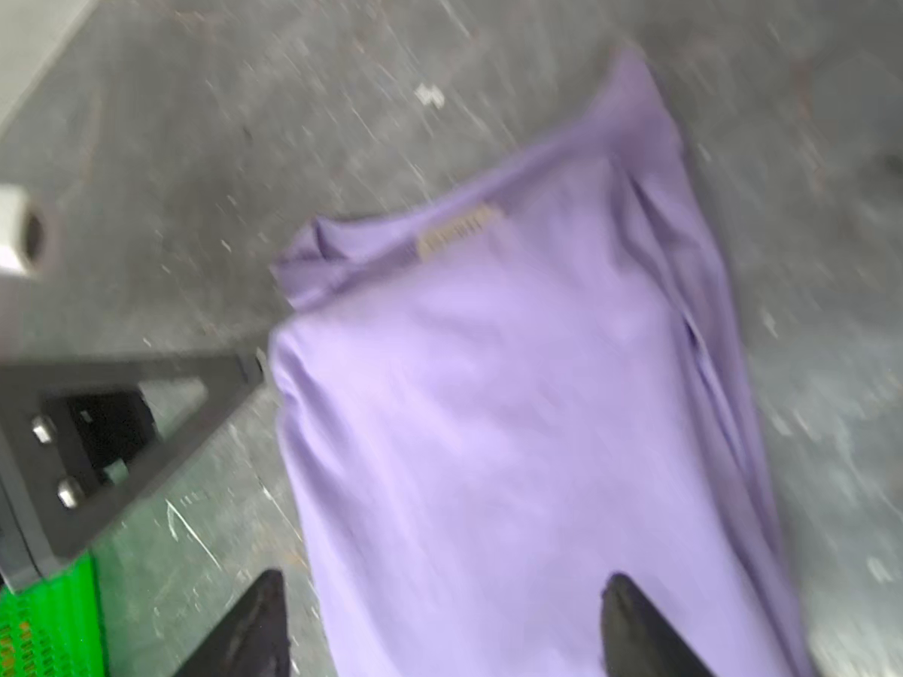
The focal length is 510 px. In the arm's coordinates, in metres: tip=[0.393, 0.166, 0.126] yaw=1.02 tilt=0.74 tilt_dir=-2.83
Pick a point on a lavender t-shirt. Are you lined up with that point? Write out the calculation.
Lavender t-shirt: at (524, 444)
Going straight down, the gripper lands at: (591, 464)
Gap right in the image ~ -0.021 m
Gap up in the image ~ 0.004 m
Image right, in the arm's axes = (cos(yaw), sin(yaw)) = (cos(1.02), sin(1.02)) = (0.523, 0.852)
Image up, in the arm's axes = (-sin(yaw), cos(yaw)) = (-0.852, 0.523)
Move = gap right * image right + gap up * image up = -0.021 * (0.523, 0.852) + 0.004 * (-0.852, 0.523) = (-0.014, -0.016) m
Goal = tip + move = (0.393, 0.166) + (-0.014, -0.016) = (0.379, 0.150) m
Length of the move = sqrt((-0.014)**2 + (-0.016)**2) = 0.021 m
Lined up (within 0.02 m)? 0.021 >= 0.02, so no
